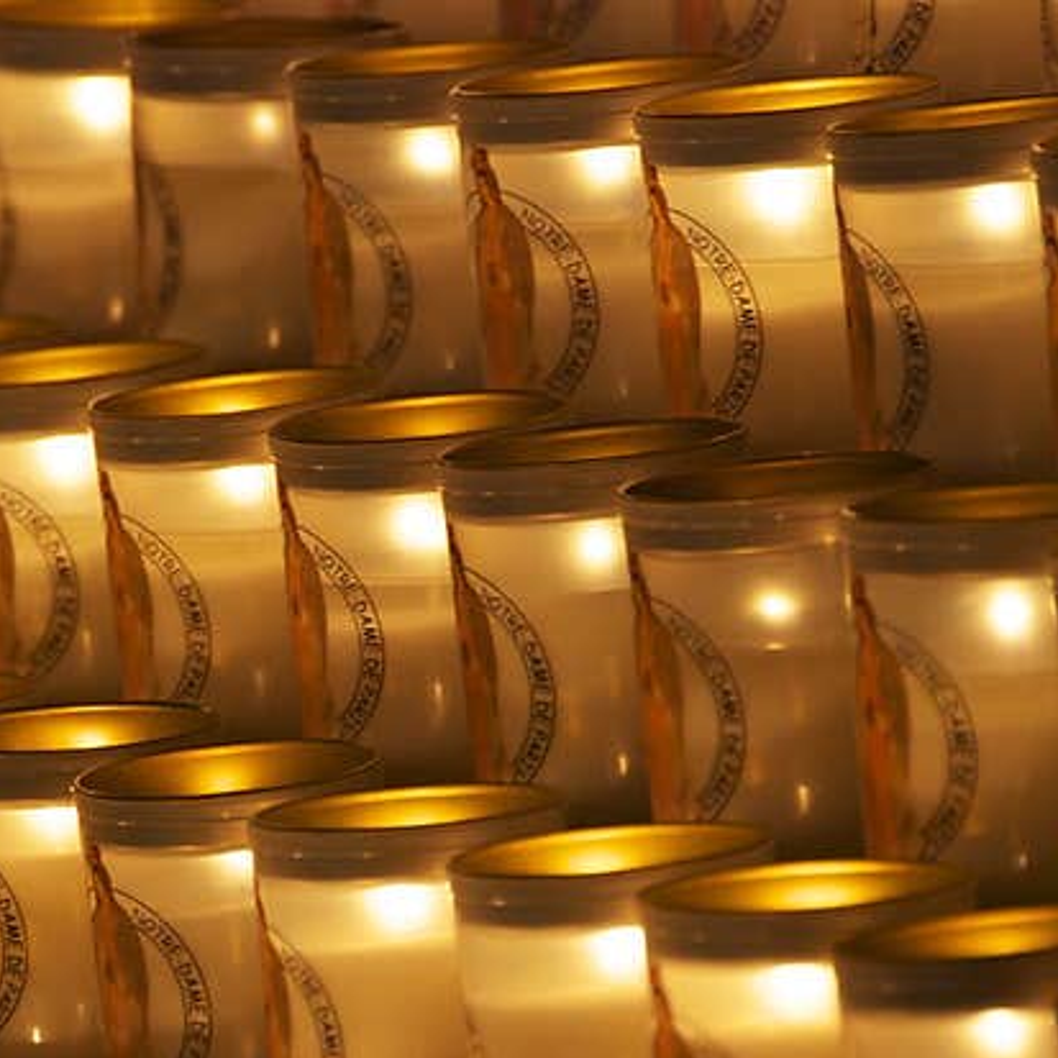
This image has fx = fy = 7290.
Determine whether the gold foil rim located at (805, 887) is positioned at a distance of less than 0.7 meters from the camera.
No.
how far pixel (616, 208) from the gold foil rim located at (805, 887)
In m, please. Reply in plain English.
Straight line: 0.23 meters.
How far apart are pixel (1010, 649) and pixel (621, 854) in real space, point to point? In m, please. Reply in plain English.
My estimate is 0.10 meters.
